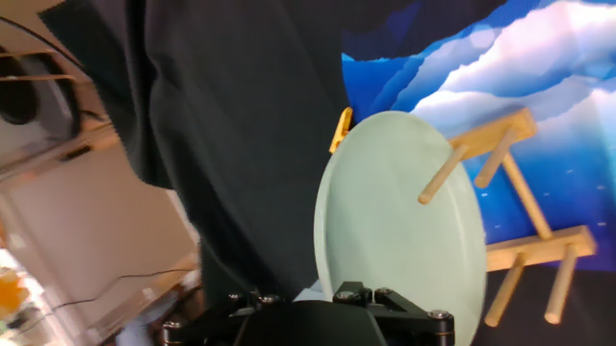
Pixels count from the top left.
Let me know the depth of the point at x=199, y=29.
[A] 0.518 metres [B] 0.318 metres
[A]
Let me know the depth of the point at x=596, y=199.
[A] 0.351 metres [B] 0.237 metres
[A]
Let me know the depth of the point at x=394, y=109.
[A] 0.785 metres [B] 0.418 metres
[B]
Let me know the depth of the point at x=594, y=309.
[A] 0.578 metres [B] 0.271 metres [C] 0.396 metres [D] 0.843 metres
[C]
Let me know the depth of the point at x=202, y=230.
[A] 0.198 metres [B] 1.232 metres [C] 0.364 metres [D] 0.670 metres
[D]
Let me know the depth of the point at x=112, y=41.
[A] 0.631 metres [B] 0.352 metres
[A]
